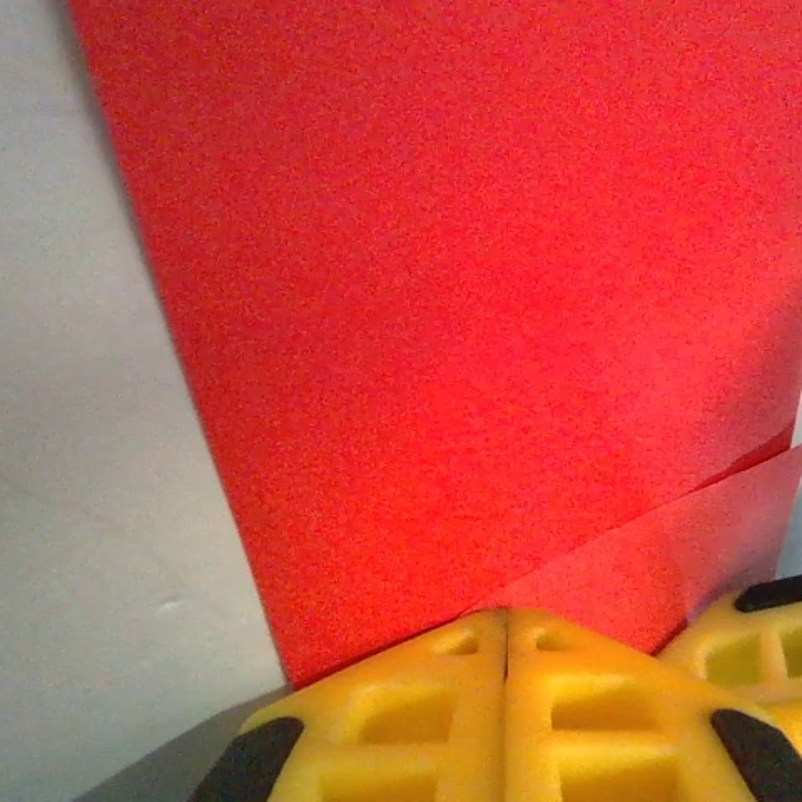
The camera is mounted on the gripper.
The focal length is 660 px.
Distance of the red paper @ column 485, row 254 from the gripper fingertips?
about 55 millimeters
